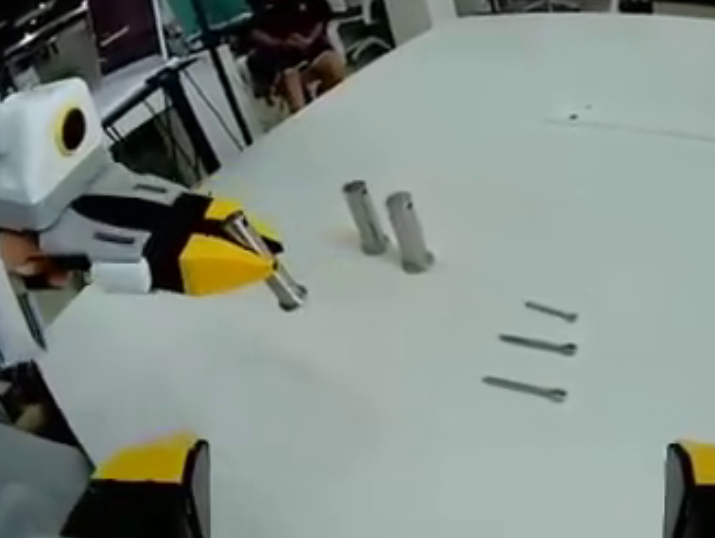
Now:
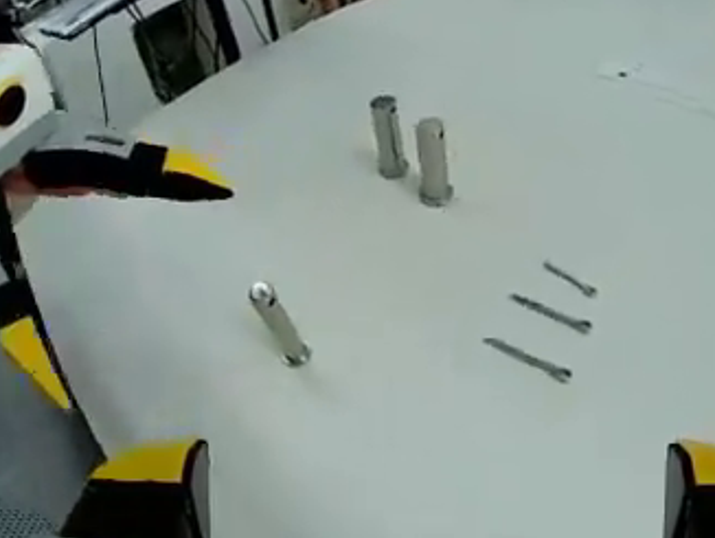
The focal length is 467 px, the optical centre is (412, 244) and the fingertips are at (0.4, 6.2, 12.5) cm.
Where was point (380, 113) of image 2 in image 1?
[353, 196]
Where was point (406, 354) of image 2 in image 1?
[412, 405]
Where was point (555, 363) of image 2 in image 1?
[548, 386]
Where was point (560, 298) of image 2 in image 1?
[544, 329]
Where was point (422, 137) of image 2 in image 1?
[394, 211]
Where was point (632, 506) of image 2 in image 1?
[630, 507]
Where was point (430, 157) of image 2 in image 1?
[405, 228]
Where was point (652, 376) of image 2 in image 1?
[641, 380]
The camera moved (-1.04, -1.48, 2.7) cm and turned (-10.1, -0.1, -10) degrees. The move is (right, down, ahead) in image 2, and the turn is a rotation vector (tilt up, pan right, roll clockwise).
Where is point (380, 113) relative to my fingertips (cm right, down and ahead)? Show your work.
Same point in image 1: (353, 196)
Lens distortion: too large to triangulate
Estimated depth ≈ 33.6 cm
Right of the camera ≈ -2.3 cm
Down from the camera ≈ -9.8 cm
From the fingertips = (right, down, depth) − fingertips = (-2.3, -9.8, 33.6) − (0.4, 6.2, 12.5) = (-2.7, -16.0, 21.1) cm
Between the fingers? no
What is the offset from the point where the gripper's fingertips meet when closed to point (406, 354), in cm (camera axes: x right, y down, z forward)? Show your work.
Same point in image 1: (412, 405)
Lens distortion: too large to triangulate
Estimated depth ≈ 26.3 cm
Right of the camera = (x − centre x) × depth ÷ focal length = (406 − 412) × 26.3 ÷ 467 = -0.3 cm
Down from the camera = (y − centre y) × depth ÷ focal length = (354 − 244) × 26.3 ÷ 467 = 6.2 cm
From the fingertips = (right, down, depth) − fingertips = (-0.3, 6.2, 26.3) − (0.4, 6.2, 12.5) = (-0.7, 0.0, 13.8) cm
Between the fingers? no
